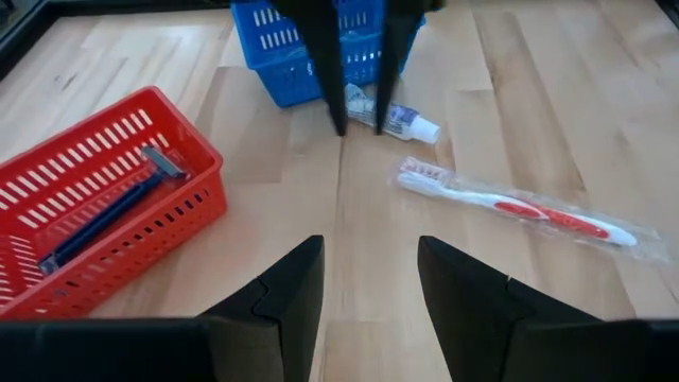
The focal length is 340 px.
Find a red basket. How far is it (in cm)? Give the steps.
Location: (64, 169)
Edge pixels: (57, 136), (132, 278)
Size in pixels = sqrt((132 - 57)**2 + (278 - 136)**2) = 161 px
True size ~ 11.6 cm
Distance = focal length * true size / size in pixels = 340 * 11.6 / 161 = 24.5 cm
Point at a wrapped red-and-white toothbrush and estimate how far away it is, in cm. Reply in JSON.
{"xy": [519, 207], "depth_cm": 23.9}
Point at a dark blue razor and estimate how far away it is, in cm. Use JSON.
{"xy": [106, 212], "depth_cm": 25.6}
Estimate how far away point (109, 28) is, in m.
0.424
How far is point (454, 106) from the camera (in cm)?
30.5
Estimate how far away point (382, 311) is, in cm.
21.4
